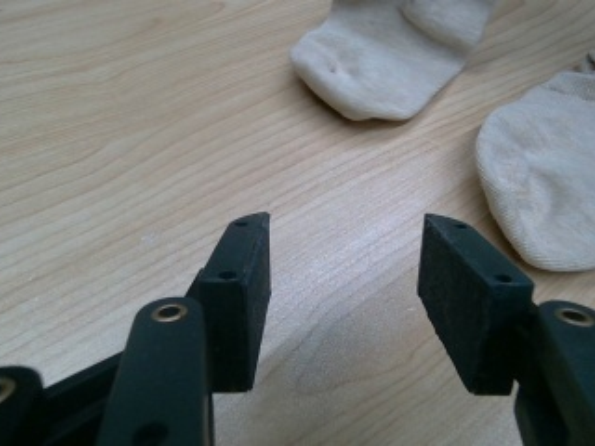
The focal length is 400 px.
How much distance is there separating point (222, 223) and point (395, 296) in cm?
6.7

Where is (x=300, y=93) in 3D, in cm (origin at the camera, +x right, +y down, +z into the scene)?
(0.2, -6.4, 20.0)

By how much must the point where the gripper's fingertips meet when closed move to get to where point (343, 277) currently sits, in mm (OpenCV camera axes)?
(3, 12, 25)

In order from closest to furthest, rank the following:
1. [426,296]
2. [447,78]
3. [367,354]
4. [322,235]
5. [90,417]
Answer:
[90,417] → [426,296] → [367,354] → [322,235] → [447,78]

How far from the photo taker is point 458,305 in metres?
0.08

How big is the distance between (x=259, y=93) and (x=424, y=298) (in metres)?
0.14

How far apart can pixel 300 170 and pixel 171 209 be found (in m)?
0.05

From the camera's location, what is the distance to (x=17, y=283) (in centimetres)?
13.3

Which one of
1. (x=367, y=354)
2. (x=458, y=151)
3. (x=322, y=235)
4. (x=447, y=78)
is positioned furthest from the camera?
(x=447, y=78)

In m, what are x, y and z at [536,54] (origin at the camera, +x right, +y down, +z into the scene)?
(0.139, -0.098, 0.230)

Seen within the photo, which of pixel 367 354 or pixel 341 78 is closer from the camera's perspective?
pixel 367 354

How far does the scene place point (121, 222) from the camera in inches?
5.88

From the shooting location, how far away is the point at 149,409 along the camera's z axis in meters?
0.05

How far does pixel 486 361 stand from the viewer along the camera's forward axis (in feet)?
0.24

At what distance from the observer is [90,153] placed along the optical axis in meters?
0.17

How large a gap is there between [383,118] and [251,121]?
2.40 inches

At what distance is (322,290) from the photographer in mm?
134

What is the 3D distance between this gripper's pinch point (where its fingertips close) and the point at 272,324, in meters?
0.04

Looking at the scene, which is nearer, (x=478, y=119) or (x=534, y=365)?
(x=534, y=365)

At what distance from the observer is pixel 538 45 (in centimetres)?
23.6

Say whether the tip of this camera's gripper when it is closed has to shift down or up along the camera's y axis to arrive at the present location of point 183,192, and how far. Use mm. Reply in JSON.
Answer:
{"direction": "up", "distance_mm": 19}

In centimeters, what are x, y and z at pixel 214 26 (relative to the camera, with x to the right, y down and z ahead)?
(-4.9, -11.7, 23.9)

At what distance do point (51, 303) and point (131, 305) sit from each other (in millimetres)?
26

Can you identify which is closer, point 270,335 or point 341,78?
point 270,335

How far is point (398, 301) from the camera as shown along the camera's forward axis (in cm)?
13.2

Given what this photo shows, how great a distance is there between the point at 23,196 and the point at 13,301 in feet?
0.15

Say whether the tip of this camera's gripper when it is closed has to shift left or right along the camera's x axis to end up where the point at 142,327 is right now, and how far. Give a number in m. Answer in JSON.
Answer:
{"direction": "left", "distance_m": 0.038}
